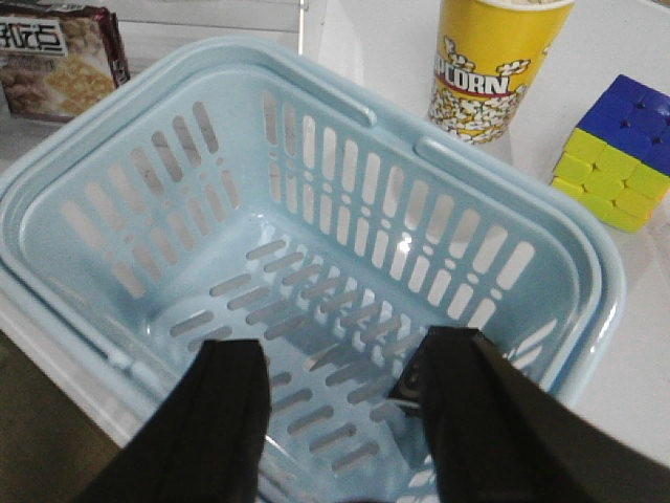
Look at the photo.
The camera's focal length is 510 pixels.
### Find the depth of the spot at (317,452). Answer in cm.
38.7

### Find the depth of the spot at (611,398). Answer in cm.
41.7

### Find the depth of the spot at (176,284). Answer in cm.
45.0

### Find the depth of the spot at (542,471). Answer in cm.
7.4

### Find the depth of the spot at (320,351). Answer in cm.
42.7

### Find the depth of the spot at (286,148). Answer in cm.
41.0

